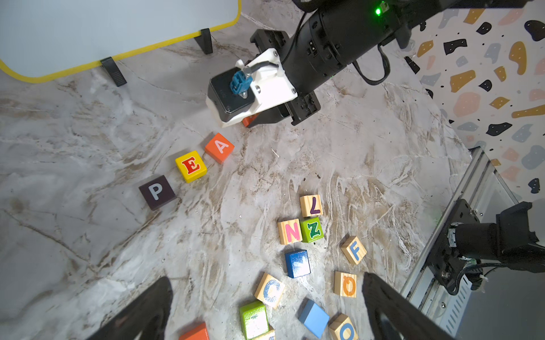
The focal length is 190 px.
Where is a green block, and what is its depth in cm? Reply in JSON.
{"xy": [254, 321], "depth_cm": 22.5}
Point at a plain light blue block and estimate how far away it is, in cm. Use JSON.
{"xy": [315, 318], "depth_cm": 25.4}
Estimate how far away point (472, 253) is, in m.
0.361
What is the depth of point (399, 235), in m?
0.359
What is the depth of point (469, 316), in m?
0.370
